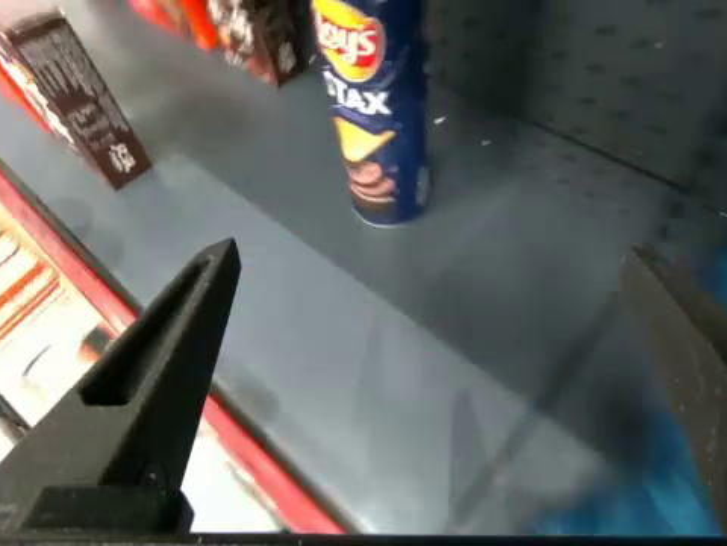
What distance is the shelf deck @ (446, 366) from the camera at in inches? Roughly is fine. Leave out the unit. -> 13
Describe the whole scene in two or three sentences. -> A two-fingered black gripper reaches over a mostly empty grey store shelf with a red strip along its front edge. A dark blue Lay's Stax canister stands toward the back, with brown and red packages to its left. Something bright blue and blurry is at the lower right.
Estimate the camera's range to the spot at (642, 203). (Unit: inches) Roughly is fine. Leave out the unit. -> 14
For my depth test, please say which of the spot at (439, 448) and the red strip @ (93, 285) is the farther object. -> red strip @ (93, 285)
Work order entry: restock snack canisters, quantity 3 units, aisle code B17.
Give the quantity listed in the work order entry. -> 3 units
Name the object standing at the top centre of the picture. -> It is a dark blue canister of Lay's Stax chips.
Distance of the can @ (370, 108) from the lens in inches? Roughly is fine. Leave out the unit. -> 12
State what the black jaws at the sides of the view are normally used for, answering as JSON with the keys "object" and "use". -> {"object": "gripper jaws", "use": "grasping and holding items"}
